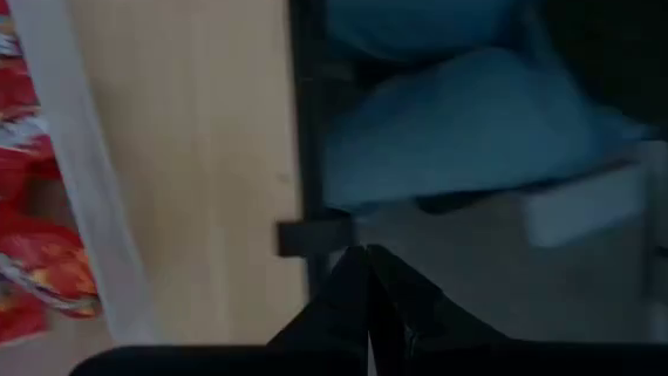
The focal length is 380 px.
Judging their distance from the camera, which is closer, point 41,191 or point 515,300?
point 41,191

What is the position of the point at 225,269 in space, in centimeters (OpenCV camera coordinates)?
(-7.6, 5.7, 26.1)

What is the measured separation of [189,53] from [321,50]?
91mm

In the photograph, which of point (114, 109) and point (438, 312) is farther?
point (114, 109)

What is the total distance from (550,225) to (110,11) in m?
0.657

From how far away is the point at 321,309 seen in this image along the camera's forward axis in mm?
67

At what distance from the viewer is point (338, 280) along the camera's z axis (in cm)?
8.0

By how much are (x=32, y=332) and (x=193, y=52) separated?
200mm

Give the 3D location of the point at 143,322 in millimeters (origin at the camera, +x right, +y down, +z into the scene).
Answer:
(-125, 89, 243)

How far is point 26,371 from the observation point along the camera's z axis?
22.1 cm

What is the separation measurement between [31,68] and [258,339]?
224mm

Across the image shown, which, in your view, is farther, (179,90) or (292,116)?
(292,116)

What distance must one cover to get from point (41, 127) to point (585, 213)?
0.754m

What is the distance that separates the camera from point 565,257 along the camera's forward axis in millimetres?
1469

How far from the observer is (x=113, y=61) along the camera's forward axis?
9.10 inches

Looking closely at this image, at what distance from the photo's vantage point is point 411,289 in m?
0.076

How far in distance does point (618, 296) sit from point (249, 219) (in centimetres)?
187.4

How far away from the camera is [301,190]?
0.278 meters

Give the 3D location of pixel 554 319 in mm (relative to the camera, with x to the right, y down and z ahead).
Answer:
(863, 513, 1478)

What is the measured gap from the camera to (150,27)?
23.8cm

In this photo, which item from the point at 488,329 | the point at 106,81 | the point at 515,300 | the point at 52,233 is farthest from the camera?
the point at 515,300

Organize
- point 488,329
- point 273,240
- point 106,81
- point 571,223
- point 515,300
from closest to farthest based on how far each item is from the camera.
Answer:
1. point 488,329
2. point 106,81
3. point 273,240
4. point 571,223
5. point 515,300

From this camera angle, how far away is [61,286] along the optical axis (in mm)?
204
